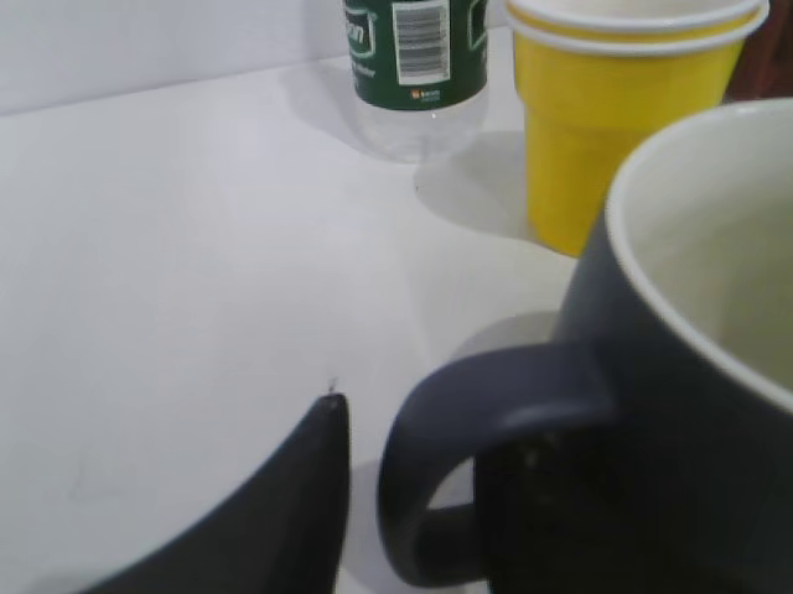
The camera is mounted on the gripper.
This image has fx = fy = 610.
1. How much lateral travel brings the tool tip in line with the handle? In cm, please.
Right 1.1 centimeters
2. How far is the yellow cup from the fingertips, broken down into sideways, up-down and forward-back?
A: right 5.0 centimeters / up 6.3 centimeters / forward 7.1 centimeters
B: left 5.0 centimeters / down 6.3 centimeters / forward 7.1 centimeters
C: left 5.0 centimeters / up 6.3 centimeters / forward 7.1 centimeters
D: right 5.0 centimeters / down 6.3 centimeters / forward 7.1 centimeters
A
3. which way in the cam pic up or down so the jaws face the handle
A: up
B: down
A
